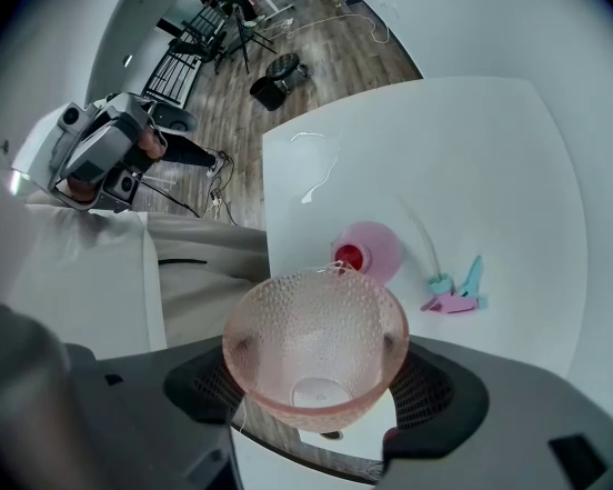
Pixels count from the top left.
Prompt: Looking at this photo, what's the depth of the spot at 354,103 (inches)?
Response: 10.4 in

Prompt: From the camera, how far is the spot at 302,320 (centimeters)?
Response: 8.2 cm

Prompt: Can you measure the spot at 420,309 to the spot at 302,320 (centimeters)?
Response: 22.1 cm

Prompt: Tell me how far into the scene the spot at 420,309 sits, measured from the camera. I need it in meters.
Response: 0.209 m

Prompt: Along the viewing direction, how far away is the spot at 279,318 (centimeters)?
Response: 8.2 cm

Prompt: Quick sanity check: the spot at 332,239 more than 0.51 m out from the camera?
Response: No

